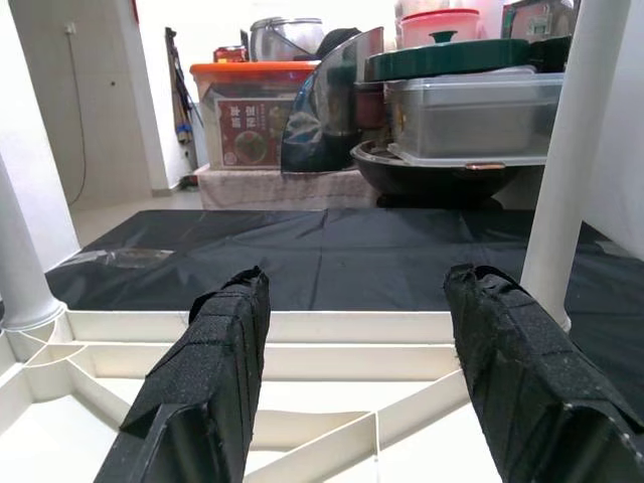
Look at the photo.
[request] Depth reading at point <622, 303>?
[reply] 46.4 cm
[request] Between point <418, 252> and point <415, 107>, what's the distance?
[reply] 29.8 cm
[request] in the picture how much farther away point <336, 204> is than point <415, 107>
[reply] 37.2 cm
[request] What is the depth value of point <418, 252>?
[reply] 59.0 cm
[request] How far are point <622, 303> and point <308, 452> from each other?
[reply] 41.3 cm
[request] Compare the depth of point <308, 452> and point <553, 244>. Which is farther?
[reply] Point <553, 244>
